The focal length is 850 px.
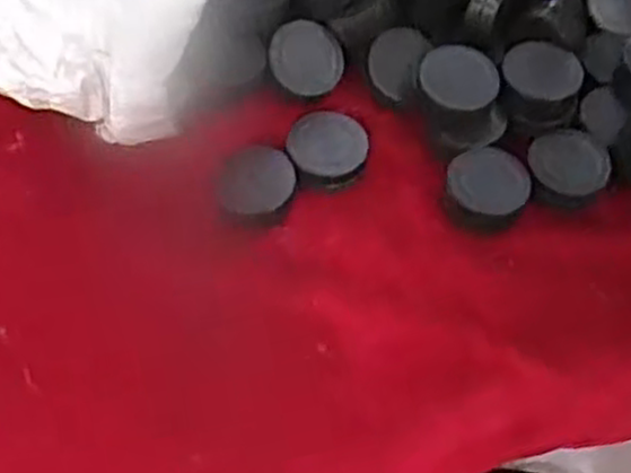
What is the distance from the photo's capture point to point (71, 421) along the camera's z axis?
0.282 meters

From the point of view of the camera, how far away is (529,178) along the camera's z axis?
13.34 inches

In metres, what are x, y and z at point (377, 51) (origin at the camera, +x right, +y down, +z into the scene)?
(0.026, -0.078, 0.360)

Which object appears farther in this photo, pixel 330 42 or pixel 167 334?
pixel 330 42

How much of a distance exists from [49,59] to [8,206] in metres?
0.059

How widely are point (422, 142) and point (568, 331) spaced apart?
0.315 feet

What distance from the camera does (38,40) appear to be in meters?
0.315

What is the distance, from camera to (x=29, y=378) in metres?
0.289

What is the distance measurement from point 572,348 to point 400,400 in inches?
2.76

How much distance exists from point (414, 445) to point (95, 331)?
120 millimetres

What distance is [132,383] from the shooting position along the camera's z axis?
0.953 ft

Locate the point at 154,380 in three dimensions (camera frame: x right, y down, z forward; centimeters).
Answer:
(-5.6, 5.0, 29.1)

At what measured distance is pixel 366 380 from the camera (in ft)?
0.985

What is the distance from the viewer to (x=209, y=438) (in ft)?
0.925

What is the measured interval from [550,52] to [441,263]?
0.345 ft

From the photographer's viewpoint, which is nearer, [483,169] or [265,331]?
[265,331]

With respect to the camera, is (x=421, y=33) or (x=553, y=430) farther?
(x=421, y=33)

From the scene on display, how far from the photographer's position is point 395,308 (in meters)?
0.314

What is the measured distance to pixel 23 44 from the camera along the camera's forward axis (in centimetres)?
31.9

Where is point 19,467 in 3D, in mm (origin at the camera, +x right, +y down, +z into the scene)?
(-96, 75, 272)

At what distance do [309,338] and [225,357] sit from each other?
0.102 ft
